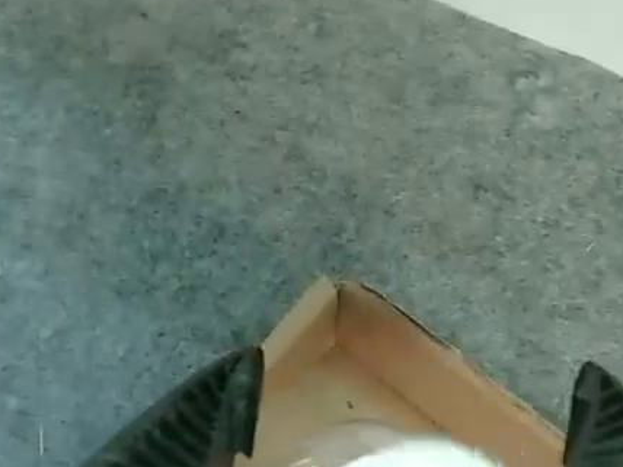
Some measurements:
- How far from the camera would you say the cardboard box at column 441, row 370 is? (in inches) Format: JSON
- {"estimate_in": 6.6}
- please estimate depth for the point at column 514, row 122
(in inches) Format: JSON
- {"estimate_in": 9.4}
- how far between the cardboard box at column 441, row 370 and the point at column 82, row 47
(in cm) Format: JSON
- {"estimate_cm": 17.0}
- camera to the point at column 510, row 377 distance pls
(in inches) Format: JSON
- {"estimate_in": 7.9}
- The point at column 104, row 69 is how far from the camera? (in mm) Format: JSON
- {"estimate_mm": 237}
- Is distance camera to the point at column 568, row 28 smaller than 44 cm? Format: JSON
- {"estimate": true}
